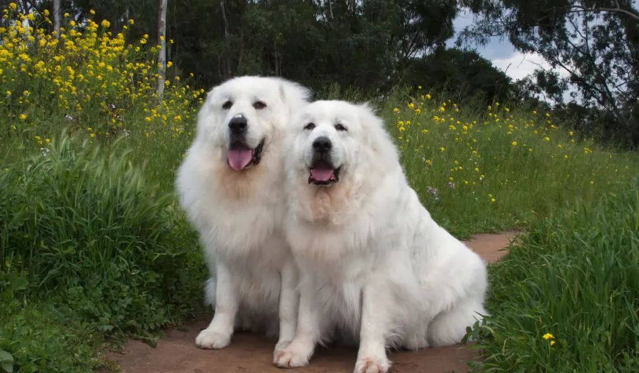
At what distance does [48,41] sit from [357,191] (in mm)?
6313

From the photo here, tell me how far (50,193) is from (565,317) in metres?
3.03

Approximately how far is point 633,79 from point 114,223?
2368 cm

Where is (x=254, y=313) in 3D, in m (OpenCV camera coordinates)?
(-0.41, 0.79, 3.70)

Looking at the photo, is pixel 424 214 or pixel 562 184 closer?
pixel 424 214

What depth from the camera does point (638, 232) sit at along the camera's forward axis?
3.05m

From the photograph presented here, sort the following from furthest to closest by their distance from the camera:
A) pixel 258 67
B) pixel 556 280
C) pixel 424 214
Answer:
pixel 258 67
pixel 424 214
pixel 556 280

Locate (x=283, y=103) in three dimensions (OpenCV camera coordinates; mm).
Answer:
(-214, -495, 3551)

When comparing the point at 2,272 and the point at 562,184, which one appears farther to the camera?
the point at 562,184

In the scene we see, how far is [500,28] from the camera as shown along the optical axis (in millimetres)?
22172

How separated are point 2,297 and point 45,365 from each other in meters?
0.73

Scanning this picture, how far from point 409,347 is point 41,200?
2.38 metres

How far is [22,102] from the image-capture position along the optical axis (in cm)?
648

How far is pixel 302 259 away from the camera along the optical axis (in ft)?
10.5

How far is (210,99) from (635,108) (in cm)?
2179

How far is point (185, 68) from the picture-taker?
28.4 m

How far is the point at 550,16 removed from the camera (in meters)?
21.3

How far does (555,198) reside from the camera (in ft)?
26.5

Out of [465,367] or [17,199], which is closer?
[465,367]

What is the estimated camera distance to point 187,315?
12.9 feet

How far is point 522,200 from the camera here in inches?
307

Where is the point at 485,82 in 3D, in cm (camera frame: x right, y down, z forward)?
(638, -402, 2295)

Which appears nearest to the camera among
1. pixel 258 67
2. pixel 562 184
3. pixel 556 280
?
pixel 556 280
